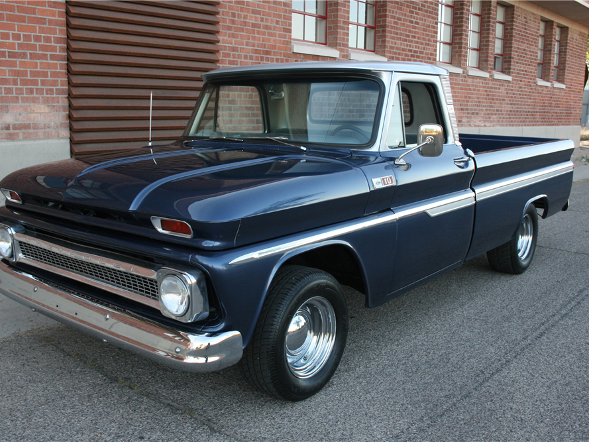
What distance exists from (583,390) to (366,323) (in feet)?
4.67

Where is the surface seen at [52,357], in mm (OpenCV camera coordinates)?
(-1477, 831, 3241)

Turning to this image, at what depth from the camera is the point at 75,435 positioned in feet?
8.08

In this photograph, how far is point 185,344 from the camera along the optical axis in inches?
89.5

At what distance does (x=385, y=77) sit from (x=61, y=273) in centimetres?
222

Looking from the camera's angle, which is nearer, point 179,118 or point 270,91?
point 270,91

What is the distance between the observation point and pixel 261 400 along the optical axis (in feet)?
9.31

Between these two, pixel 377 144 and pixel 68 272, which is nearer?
pixel 68 272

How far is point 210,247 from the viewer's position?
90.9 inches

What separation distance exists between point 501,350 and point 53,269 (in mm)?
2746

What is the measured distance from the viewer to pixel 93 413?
265cm

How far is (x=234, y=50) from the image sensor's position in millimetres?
7786

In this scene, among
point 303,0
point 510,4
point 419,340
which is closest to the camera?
point 419,340

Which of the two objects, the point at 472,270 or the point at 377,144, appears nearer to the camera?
the point at 377,144

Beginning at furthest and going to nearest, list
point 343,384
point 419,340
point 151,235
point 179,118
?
point 179,118, point 419,340, point 343,384, point 151,235

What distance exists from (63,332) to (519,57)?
1514 centimetres

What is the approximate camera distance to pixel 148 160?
10.0ft

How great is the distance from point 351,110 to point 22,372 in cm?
251

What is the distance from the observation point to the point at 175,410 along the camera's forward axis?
2703 mm

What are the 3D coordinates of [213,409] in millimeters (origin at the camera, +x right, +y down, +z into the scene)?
(-414, 960, 2723)

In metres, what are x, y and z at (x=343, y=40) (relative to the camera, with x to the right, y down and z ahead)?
(0.85, -3.12, 9.34)

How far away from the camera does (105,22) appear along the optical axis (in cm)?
630

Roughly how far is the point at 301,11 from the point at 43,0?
14.7 feet
